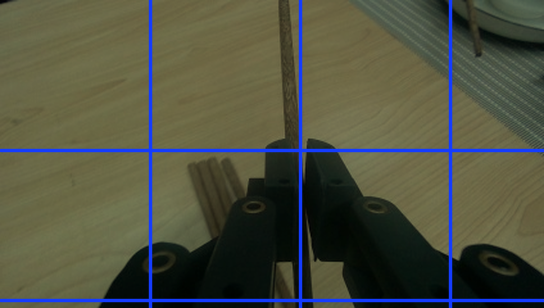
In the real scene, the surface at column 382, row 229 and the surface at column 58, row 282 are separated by 20.0 centimetres, point to point.
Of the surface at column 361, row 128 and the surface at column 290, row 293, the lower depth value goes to the surface at column 290, row 293.
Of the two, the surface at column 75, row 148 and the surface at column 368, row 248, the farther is the surface at column 75, row 148.
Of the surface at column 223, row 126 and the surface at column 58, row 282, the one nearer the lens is the surface at column 58, row 282.
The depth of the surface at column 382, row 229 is 6.3 centimetres.
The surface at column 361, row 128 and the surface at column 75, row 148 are 23.3 centimetres apart.
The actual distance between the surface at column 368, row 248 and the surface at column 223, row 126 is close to 18.6 centimetres.
